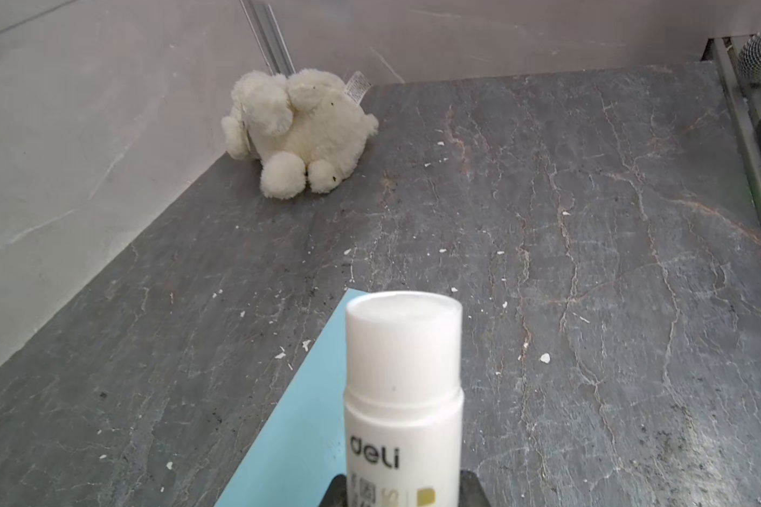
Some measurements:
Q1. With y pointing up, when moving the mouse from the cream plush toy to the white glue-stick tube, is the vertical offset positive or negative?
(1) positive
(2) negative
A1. 2

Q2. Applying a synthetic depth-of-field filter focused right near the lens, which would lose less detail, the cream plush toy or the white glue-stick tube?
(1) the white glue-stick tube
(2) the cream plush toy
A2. 1

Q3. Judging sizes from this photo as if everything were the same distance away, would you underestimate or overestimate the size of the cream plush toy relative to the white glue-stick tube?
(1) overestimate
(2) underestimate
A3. 2

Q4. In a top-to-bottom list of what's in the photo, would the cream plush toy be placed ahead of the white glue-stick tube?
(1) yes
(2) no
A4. 1

